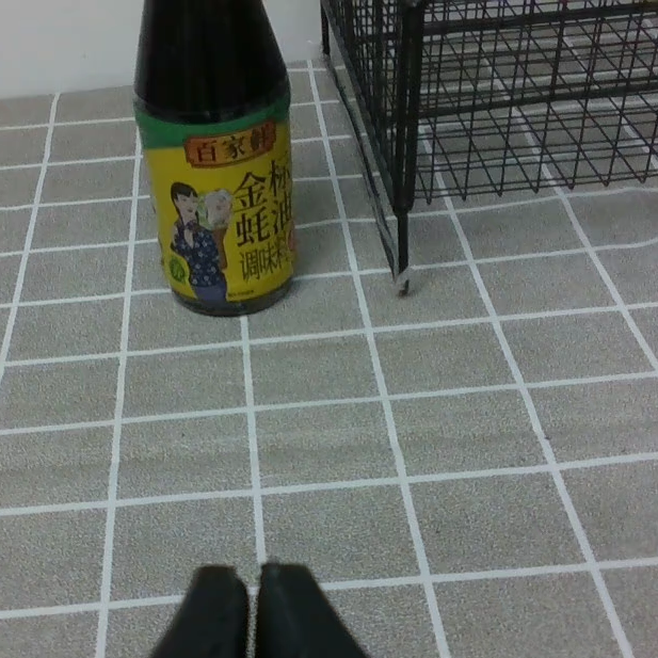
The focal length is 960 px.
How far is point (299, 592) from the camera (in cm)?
10.5
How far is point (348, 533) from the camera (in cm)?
30.3
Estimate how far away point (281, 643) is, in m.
0.09
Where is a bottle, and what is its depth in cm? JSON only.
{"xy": [212, 86], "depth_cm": 32.7}
